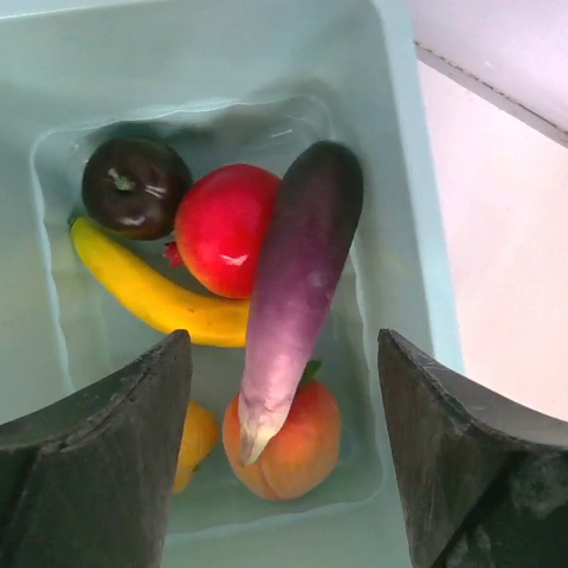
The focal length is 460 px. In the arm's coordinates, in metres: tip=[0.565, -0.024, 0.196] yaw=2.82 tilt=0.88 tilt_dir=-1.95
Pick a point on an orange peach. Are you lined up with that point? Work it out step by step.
Orange peach: at (288, 439)
Spot straight below the gripper: (276, 324)
Offset right in the image ~ 0.008 m
Offset up in the image ~ -0.068 m
Image right, in the arm's axes = (cos(yaw), sin(yaw)) = (cos(2.82), sin(2.82)) = (-0.949, 0.316)
Image up, in the arm's axes = (-sin(yaw), cos(yaw)) = (-0.316, -0.949)
Move = offset right * image right + offset up * image up = 0.008 * (-0.949, 0.316) + (-0.068) * (-0.316, -0.949) = (0.014, 0.067) m
New position = tip + move = (0.565, -0.024) + (0.014, 0.067) = (0.579, 0.043) m
Length of the move = sqrt(0.014**2 + 0.067**2) = 0.068 m
Lined up (within 0.02 m)? 0.068 >= 0.02, so no
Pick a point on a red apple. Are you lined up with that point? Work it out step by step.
Red apple: at (223, 228)
Spot straight below the gripper: (276, 324)
Offset right in the image ~ -0.027 m
Offset up in the image ~ 0.049 m
Image right, in the arm's axes = (cos(yaw), sin(yaw)) = (cos(2.82), sin(2.82)) = (-0.949, 0.316)
Image up, in the arm's axes = (-sin(yaw), cos(yaw)) = (-0.316, -0.949)
Move = offset right * image right + offset up * image up = -0.027 * (-0.949, 0.316) + 0.049 * (-0.316, -0.949) = (0.010, -0.055) m
New position = tip + move = (0.565, -0.024) + (0.010, -0.055) = (0.575, -0.079) m
Length of the move = sqrt(0.010**2 + (-0.055)**2) = 0.056 m
Lined up (within 0.02 m)? 0.056 >= 0.02, so no
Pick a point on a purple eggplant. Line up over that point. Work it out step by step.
Purple eggplant: at (299, 262)
Spot straight below the gripper: (276, 324)
Offset right in the image ~ 0.012 m
Offset up in the image ~ 0.029 m
Image right, in the arm's axes = (cos(yaw), sin(yaw)) = (cos(2.82), sin(2.82)) = (-0.949, 0.316)
Image up, in the arm's axes = (-sin(yaw), cos(yaw)) = (-0.316, -0.949)
Move = offset right * image right + offset up * image up = 0.012 * (-0.949, 0.316) + 0.029 * (-0.316, -0.949) = (-0.021, -0.024) m
New position = tip + move = (0.565, -0.024) + (-0.021, -0.024) = (0.544, -0.048) m
Length of the move = sqrt((-0.021)**2 + (-0.024)**2) = 0.032 m
Lined up to begin with (within 0.02 m)? 0.032 >= 0.02, so no
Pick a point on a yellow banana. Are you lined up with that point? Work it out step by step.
Yellow banana: at (152, 290)
Spot straight below the gripper: (276, 324)
Offset right in the image ~ -0.073 m
Offset up in the image ~ 0.016 m
Image right, in the arm's axes = (cos(yaw), sin(yaw)) = (cos(2.82), sin(2.82)) = (-0.949, 0.316)
Image up, in the arm's axes = (-sin(yaw), cos(yaw)) = (-0.316, -0.949)
Move = offset right * image right + offset up * image up = -0.073 * (-0.949, 0.316) + 0.016 * (-0.316, -0.949) = (0.064, -0.038) m
New position = tip + move = (0.565, -0.024) + (0.064, -0.038) = (0.629, -0.062) m
Length of the move = sqrt(0.064**2 + (-0.038)**2) = 0.074 m
Lined up (within 0.02 m)? 0.074 >= 0.02, so no
